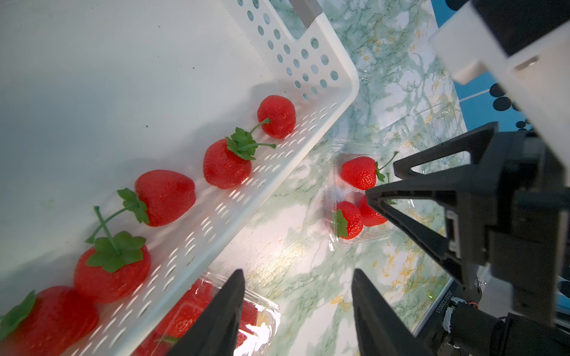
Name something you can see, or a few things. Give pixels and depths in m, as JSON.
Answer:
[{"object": "white basket", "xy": [308, 61], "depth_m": 0.182}]

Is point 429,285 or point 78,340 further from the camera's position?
point 429,285

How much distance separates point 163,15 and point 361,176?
0.818 ft

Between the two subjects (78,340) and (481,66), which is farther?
(78,340)

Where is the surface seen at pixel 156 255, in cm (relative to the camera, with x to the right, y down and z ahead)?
(-11.2, 6.6, 16.2)

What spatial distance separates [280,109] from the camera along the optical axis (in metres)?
0.191

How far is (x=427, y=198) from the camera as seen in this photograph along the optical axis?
12.5 centimetres

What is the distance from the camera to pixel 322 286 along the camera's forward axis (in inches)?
9.39

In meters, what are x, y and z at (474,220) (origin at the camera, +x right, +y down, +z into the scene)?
(0.089, 0.024, 0.098)

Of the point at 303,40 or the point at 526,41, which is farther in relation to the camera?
the point at 303,40

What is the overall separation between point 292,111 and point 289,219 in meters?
0.110

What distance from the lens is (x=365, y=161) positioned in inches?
9.76

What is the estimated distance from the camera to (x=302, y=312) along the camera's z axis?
224 millimetres

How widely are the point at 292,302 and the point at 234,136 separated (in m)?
0.178

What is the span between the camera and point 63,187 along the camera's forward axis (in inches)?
5.59

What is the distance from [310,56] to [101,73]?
0.167 m

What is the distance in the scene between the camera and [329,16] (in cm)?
26.5

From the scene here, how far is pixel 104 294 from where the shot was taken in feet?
0.421
